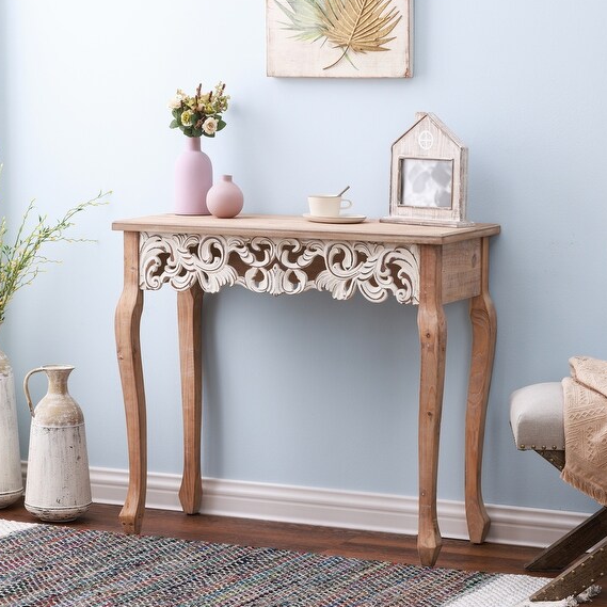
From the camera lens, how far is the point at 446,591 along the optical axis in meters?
4.66

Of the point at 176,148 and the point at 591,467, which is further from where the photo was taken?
the point at 176,148

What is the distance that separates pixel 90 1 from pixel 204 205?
0.86 meters

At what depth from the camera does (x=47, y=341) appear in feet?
20.7

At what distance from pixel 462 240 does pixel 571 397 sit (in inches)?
27.9

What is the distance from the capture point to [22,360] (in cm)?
636

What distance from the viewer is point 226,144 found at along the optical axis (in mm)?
5833

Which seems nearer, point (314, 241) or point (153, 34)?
point (314, 241)

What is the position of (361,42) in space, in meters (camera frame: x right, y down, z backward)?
(0.17, -0.77, -5.49)

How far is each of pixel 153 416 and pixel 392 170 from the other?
4.40 ft

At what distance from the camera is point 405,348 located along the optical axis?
5.59 m

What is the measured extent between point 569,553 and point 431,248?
35.8 inches

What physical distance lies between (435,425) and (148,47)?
1735mm

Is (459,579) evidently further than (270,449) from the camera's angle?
No

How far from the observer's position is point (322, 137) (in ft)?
18.6

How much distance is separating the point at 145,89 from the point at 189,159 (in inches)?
17.5

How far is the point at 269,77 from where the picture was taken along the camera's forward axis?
5.71 metres

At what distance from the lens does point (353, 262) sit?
16.2 feet

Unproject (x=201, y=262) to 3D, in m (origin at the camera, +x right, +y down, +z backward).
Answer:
(-0.28, -0.11, -5.21)

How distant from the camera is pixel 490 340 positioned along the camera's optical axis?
5.31 m

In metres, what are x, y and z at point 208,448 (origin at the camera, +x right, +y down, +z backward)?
(-0.30, 0.46, -6.00)
